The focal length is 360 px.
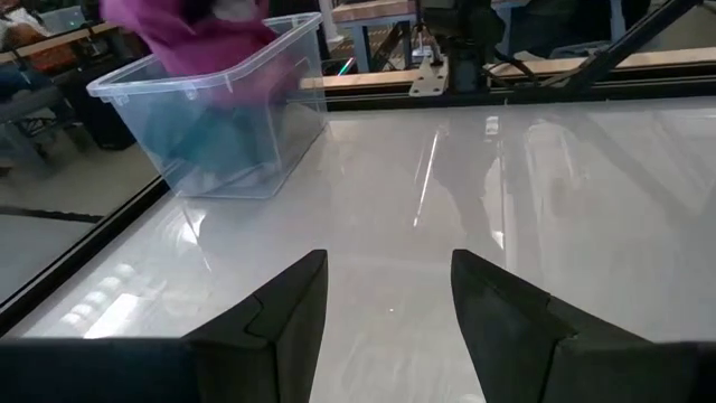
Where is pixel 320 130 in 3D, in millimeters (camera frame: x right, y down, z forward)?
(-59, -110, 535)

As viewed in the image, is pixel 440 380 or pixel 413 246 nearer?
pixel 440 380

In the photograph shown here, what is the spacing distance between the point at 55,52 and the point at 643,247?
4.004 m

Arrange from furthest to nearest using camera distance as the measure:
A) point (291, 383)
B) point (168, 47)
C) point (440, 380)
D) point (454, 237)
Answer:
point (168, 47)
point (454, 237)
point (440, 380)
point (291, 383)

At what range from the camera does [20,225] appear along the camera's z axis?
7.701 ft

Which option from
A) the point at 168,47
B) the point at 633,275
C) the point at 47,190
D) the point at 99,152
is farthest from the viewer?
the point at 99,152

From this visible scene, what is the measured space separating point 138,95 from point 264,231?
0.181 meters

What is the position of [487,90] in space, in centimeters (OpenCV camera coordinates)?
(17.8, -16.1, 50.8)

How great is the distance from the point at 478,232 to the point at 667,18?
1.117ft

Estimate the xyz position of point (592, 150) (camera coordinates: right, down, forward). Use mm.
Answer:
(248, -58, 384)

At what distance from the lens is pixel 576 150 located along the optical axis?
15.32 inches

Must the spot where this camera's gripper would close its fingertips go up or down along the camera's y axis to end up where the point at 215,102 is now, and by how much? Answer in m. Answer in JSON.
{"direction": "up", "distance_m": 0.116}

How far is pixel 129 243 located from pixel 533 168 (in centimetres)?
44.2

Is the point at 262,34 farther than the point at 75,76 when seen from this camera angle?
No

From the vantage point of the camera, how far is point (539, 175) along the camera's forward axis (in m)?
0.365

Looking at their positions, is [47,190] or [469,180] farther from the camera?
[47,190]

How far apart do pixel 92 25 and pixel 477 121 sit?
12.592 feet

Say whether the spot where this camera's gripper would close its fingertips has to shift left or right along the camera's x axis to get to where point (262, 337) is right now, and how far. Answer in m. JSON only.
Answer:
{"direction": "left", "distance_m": 0.026}

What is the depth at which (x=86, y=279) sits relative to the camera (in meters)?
0.357

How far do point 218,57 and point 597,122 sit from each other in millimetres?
436

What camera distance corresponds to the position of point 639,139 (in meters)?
0.384

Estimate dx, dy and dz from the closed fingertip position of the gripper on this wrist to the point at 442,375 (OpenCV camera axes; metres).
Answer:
(0.040, 0.086, 0.113)

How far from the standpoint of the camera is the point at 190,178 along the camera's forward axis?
1.406ft

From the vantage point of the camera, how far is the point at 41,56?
9.348 feet

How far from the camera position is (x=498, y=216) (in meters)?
0.327

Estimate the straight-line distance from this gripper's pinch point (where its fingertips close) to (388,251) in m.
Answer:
0.209

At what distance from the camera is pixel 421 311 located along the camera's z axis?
26.2 centimetres
